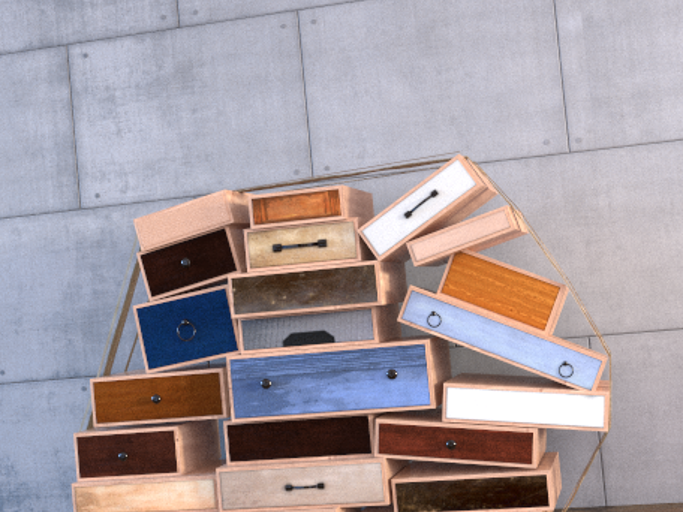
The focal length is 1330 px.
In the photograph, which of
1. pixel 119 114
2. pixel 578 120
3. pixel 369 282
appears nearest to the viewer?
pixel 369 282

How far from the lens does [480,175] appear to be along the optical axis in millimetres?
4576

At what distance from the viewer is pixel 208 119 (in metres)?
5.37

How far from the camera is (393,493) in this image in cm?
443

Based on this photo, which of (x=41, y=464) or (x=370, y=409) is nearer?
(x=370, y=409)

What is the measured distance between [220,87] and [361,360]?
4.84 feet

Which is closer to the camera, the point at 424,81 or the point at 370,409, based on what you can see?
the point at 370,409

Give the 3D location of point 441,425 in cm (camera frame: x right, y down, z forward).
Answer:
(33, 56, 440)

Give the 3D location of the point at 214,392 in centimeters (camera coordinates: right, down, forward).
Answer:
(-44, 48, 464)

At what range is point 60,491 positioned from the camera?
5.49 m

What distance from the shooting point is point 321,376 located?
4.49m

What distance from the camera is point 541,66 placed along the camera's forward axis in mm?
5081

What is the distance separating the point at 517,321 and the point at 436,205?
18.4 inches

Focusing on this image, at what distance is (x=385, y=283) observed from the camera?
4505 mm

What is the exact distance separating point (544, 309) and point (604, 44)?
3.95ft

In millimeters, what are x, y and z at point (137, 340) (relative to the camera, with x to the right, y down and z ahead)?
(-840, 347, 5420)

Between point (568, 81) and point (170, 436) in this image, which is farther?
point (568, 81)

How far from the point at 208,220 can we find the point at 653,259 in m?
1.67

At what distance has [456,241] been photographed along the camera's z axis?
172 inches

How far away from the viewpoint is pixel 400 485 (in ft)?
14.5

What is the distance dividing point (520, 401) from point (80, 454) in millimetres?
1589

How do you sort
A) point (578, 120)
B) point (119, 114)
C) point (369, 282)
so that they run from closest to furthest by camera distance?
1. point (369, 282)
2. point (578, 120)
3. point (119, 114)

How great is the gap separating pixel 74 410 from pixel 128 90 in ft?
4.43
